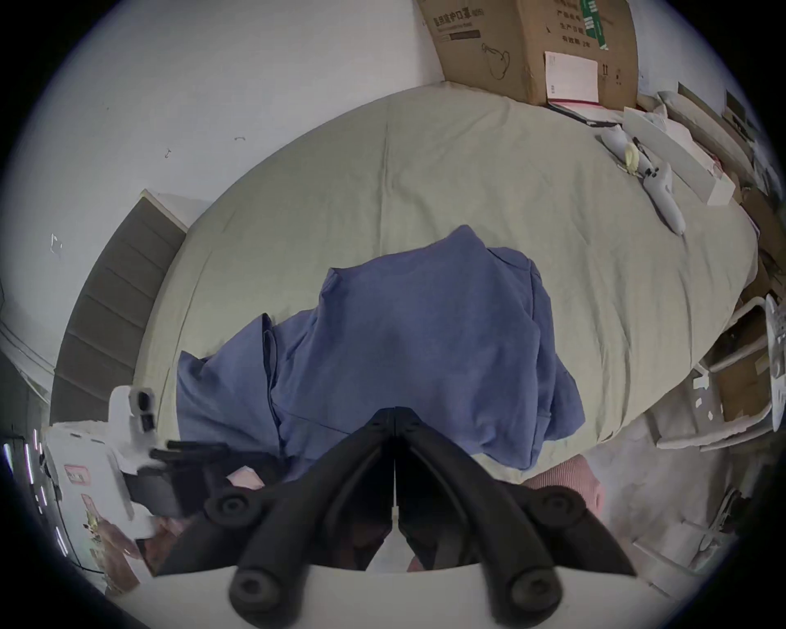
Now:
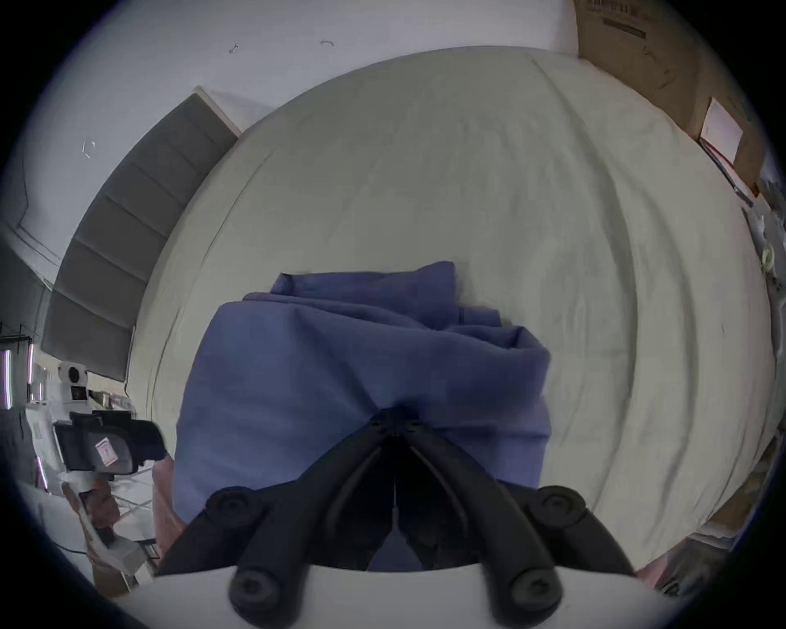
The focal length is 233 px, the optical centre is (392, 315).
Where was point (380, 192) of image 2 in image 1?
[266, 271]
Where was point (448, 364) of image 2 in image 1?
[280, 340]
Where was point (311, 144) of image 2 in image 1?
[235, 243]
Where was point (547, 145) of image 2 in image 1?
[353, 204]
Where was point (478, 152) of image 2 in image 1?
[312, 228]
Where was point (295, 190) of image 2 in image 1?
[228, 278]
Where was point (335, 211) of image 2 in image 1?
[247, 288]
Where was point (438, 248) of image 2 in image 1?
[286, 293]
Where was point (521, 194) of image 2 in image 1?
[327, 247]
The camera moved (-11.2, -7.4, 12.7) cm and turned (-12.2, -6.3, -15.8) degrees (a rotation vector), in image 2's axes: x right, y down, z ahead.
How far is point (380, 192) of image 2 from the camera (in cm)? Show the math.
In image 1: (266, 271)
Lens distortion: too large to triangulate
Depth ≈ 17.9 cm
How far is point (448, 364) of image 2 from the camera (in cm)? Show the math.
In image 1: (280, 340)
Lens distortion: too large to triangulate
Depth ≈ 10.4 cm
